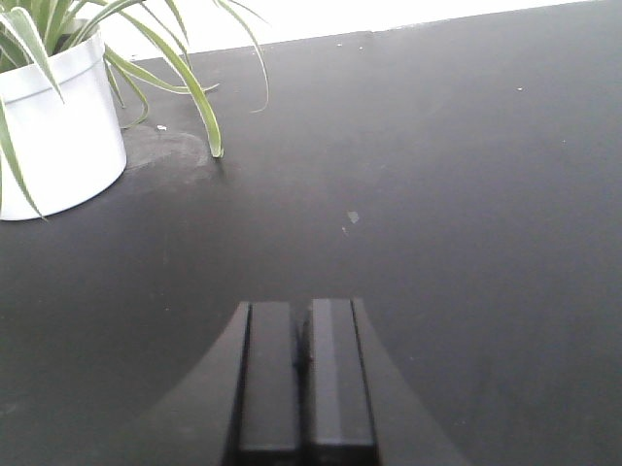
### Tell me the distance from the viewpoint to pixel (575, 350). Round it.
0.25 meters.

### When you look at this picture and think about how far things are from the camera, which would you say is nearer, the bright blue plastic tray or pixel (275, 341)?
I can't answer that: there isn't a bright blue plastic tray in the photo.

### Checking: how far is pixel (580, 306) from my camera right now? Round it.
0.27 meters.

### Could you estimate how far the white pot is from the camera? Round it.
0.40 meters.

